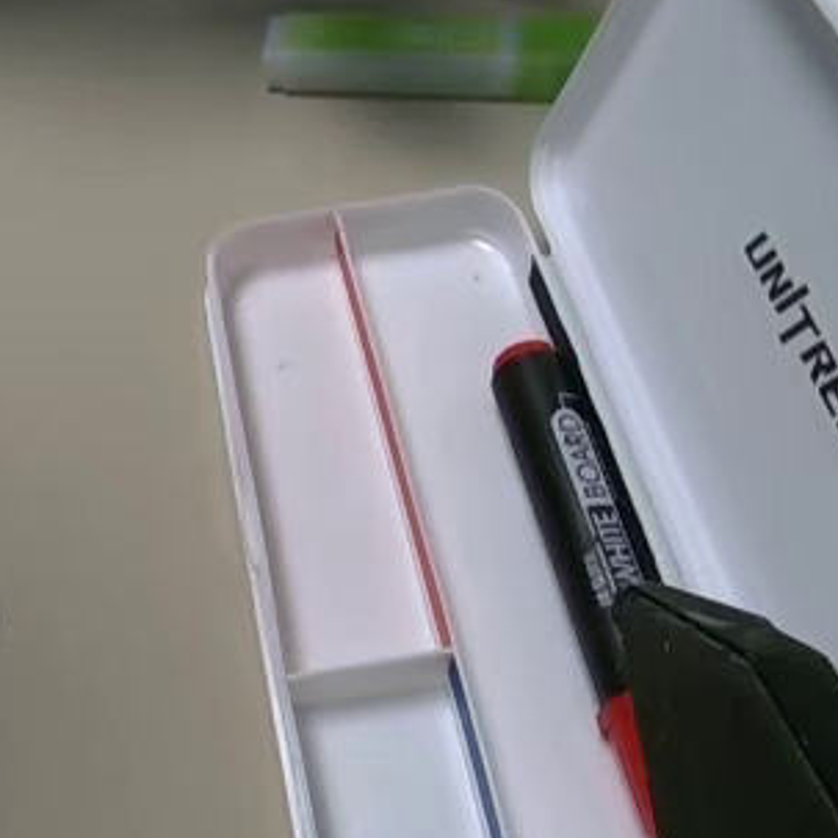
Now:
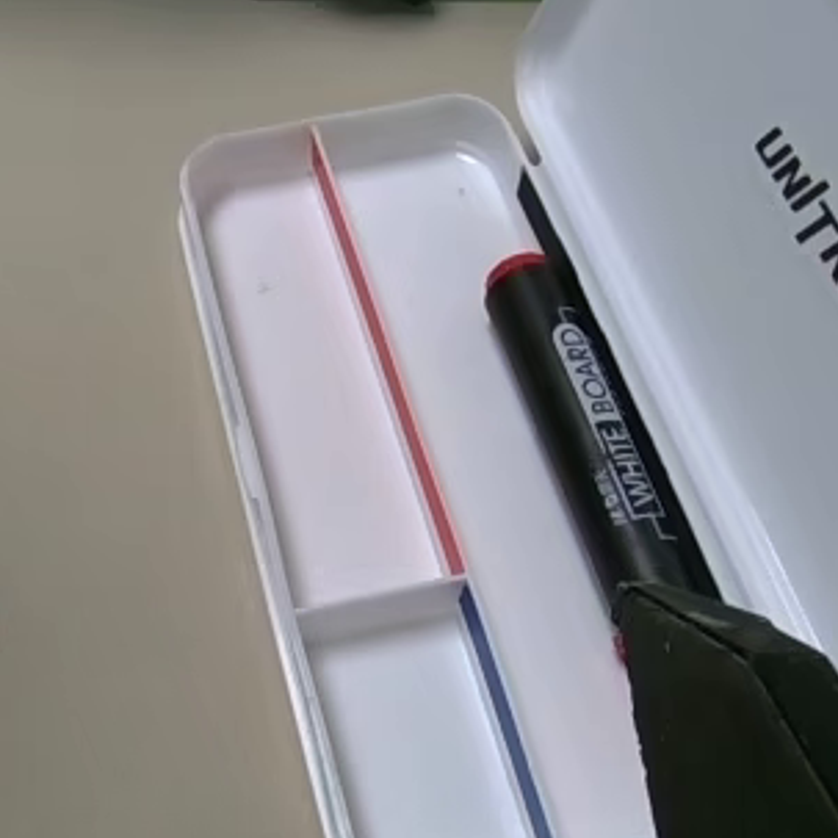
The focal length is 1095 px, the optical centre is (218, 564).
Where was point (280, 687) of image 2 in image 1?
[274, 748]
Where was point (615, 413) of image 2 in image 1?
[607, 498]
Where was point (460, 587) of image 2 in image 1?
[448, 659]
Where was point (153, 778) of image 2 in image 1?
[148, 830]
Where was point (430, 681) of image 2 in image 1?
[415, 749]
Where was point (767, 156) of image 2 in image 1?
[755, 259]
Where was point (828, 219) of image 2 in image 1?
[807, 322]
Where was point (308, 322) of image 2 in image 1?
[322, 399]
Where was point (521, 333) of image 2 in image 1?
[523, 416]
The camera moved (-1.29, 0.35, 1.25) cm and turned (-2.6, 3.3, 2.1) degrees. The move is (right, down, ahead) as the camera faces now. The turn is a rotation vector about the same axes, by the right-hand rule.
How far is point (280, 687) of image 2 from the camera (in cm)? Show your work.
Same point in image 1: (274, 748)
Lens distortion: small
Without the rotation = (274, 748) rotated by (2.6, -3.3, -2.1) degrees = (216, 696)
Shift in x = 216 - 280 = -64 px
Pixels from centre = 216 - 218 = -2 px
Depth = (focal length * move right - pixels from centre * move ahead) / shift = (1095 * (-1.29) - (-2) * 1.25) / (-64) = (-1412.55 - (-2.5)) / (-64) = -1410.05 / (-64) = 22.0 cm
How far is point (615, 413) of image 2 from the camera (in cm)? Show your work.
Same point in image 1: (607, 498)
Lens distortion: small
Without the rotation = (607, 498) rotated by (2.6, -3.3, -2.1) degrees = (535, 437)
Shift in x = 535 - 615 = -80 px
Pixels from centre = 535 - 218 = 317 px
Depth = (focal length * move right - pixels from centre * move ahead) / shift = (1095 * (-1.29) - 317 * 1.25) / (-80) = (-1412.55 - 396.25) / (-80) = -1808.8 / (-80) = 22.6 cm
